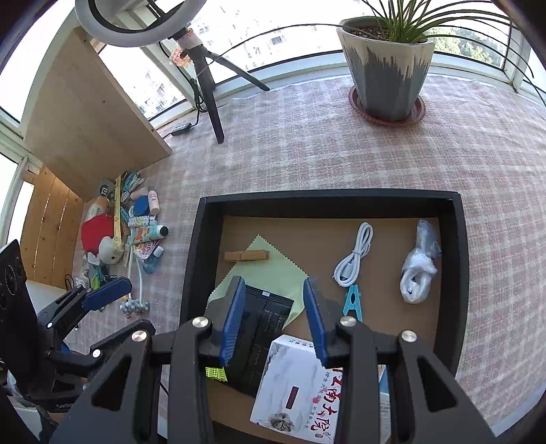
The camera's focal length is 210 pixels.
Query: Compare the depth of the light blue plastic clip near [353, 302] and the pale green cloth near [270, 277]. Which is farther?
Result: pale green cloth
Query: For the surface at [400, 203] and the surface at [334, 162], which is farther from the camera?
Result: surface at [334, 162]
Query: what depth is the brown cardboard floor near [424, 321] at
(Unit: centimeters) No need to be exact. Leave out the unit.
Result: 18
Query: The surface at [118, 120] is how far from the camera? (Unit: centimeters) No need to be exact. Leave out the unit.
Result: 32
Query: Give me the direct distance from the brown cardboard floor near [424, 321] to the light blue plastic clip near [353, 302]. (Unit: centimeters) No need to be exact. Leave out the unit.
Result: 9
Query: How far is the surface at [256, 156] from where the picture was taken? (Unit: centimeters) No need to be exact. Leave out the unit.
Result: 32
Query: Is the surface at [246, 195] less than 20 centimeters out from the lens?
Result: No.
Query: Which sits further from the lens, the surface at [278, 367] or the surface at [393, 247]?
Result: surface at [393, 247]
